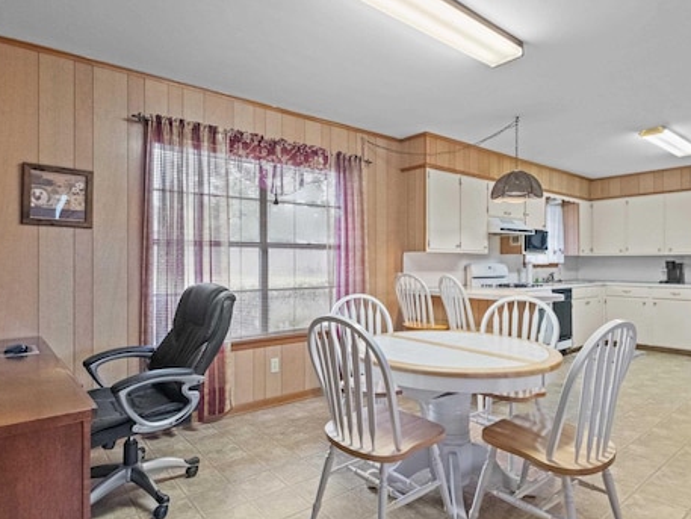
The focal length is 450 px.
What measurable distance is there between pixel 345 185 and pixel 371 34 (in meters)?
1.66

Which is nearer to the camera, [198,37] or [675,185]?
[198,37]

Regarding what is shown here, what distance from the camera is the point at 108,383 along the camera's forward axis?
2865 mm

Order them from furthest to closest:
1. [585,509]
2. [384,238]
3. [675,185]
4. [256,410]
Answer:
[675,185]
[384,238]
[256,410]
[585,509]

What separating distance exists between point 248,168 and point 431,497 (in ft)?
8.60

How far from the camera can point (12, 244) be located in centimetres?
261

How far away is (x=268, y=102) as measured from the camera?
363 centimetres

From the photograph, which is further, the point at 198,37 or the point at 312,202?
the point at 312,202

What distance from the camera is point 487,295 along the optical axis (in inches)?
174

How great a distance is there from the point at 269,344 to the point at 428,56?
2390mm

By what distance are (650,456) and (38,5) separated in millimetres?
4181

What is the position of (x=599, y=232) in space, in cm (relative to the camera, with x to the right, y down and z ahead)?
(374, -39, 670)

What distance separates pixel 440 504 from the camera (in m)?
2.14

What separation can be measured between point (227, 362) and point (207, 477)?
995mm

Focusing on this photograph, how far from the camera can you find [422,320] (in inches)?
163

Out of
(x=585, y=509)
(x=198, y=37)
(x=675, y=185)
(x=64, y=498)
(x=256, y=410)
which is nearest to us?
(x=64, y=498)

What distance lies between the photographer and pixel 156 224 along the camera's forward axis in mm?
3077

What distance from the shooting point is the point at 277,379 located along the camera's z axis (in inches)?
146

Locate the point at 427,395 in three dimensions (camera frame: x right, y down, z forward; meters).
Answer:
(0.41, 0.68, 2.23)

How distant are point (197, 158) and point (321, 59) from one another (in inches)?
43.5

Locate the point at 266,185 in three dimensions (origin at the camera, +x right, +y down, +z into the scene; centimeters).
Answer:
(-64, -60, 369)

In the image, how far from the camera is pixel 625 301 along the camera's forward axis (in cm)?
616

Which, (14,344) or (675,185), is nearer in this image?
(14,344)
